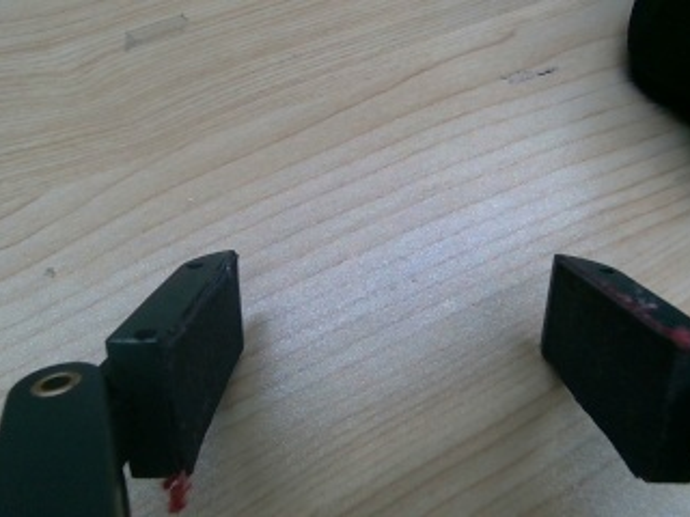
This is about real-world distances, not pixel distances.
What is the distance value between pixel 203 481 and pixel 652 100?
16.6 cm

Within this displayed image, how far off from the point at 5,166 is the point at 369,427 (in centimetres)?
12.3

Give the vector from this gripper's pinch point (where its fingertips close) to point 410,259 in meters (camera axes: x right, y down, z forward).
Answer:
(0.006, -0.007, 0.006)

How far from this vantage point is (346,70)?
0.152 meters

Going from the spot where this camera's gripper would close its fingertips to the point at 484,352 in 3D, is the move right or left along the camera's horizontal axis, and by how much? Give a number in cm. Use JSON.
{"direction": "right", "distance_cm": 2.1}

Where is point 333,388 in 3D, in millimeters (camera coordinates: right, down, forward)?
(-3, 29, 104)

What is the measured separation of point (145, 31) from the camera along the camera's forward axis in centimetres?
16.1

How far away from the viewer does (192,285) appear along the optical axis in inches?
3.12

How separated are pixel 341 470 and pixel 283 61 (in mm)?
125

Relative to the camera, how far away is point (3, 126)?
14.0 cm

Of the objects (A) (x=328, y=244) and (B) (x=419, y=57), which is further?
(B) (x=419, y=57)

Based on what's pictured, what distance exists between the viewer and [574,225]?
0.406 feet

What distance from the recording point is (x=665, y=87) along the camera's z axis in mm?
143

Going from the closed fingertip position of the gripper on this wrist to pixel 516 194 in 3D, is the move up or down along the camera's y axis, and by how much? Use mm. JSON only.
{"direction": "up", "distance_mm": 25}

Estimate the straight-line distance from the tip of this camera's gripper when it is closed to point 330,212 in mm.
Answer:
28

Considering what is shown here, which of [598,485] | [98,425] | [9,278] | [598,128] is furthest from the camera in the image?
[598,128]

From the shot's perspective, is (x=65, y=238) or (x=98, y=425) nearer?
(x=98, y=425)

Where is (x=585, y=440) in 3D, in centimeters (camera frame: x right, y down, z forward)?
(5.1, 3.9, 9.8)

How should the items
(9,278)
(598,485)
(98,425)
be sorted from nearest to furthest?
1. (98,425)
2. (598,485)
3. (9,278)

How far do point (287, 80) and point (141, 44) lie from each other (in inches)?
2.12

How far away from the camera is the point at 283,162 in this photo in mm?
134

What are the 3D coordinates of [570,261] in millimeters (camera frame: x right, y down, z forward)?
(41, 1, 85)

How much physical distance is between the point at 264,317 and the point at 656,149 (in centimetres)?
12.3

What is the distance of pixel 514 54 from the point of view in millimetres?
156

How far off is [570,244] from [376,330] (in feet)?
0.185

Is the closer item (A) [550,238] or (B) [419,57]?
(A) [550,238]

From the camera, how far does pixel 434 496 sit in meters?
0.093
